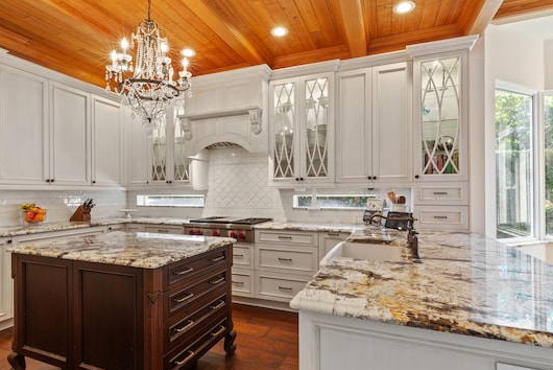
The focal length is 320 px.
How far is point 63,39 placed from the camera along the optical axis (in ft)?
10.6

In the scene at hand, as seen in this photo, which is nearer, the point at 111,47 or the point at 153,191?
the point at 111,47

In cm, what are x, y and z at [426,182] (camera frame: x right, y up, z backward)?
(142, 2, -316)

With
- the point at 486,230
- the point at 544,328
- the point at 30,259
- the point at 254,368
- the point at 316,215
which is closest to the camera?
the point at 544,328

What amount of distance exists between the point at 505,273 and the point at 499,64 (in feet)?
9.03

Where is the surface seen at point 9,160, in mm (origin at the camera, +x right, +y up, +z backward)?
(-2702, 247, -3094)

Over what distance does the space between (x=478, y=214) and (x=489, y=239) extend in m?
0.69

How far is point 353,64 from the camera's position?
11.5ft

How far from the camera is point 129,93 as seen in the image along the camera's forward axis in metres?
2.30

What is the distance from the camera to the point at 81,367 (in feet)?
5.78

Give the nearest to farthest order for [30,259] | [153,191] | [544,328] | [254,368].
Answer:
[544,328] < [30,259] < [254,368] < [153,191]

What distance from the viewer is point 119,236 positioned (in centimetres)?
240

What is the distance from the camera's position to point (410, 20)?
10.4 ft

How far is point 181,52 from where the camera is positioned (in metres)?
3.64

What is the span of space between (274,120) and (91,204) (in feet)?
8.71

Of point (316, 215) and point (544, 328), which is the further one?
point (316, 215)

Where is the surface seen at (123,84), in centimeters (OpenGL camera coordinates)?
(-108, 71, -222)

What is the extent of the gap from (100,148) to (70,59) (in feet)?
3.62

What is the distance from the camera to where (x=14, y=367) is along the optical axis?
78.3 inches

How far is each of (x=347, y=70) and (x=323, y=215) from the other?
1640 mm

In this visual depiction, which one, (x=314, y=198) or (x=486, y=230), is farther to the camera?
(x=314, y=198)

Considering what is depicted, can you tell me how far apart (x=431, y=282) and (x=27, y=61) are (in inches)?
167

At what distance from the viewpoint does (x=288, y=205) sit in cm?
402
